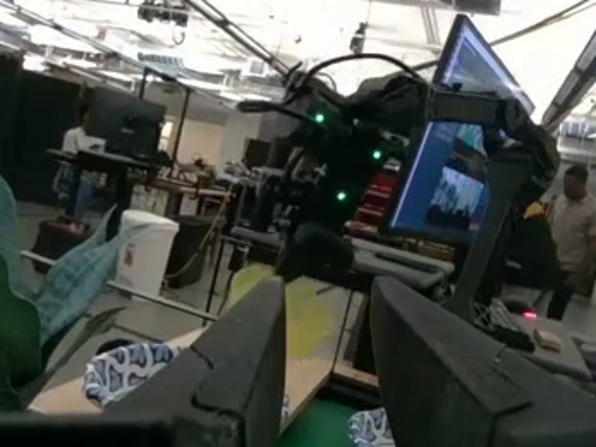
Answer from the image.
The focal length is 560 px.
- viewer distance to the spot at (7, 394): 0.336 m
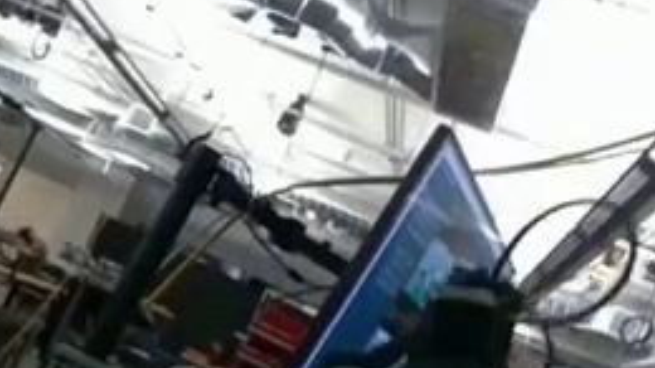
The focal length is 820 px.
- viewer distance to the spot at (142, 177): 5.254 m
